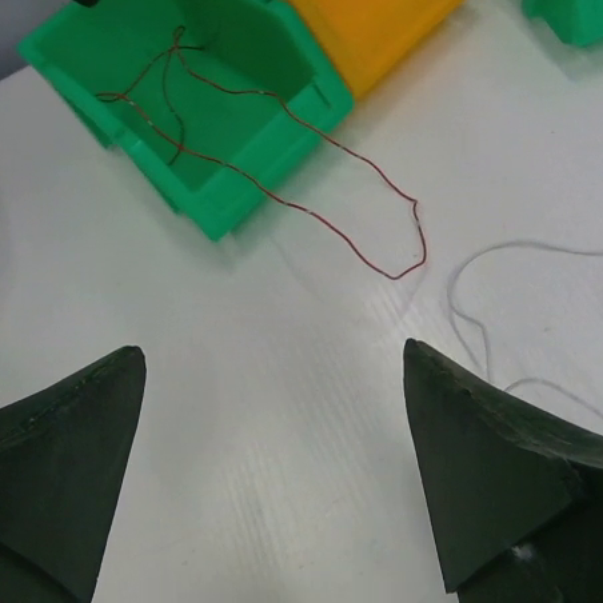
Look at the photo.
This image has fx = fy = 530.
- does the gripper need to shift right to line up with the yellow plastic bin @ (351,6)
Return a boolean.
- true
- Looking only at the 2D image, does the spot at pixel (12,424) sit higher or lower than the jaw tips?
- In the 2D image, the spot at pixel (12,424) appears lower than the jaw tips.
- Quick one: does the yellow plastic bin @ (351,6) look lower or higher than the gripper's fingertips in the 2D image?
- In the 2D image, the yellow plastic bin @ (351,6) appears higher than the gripper's fingertips.
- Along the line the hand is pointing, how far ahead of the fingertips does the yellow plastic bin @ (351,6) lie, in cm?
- Around 33.5 centimeters forward.
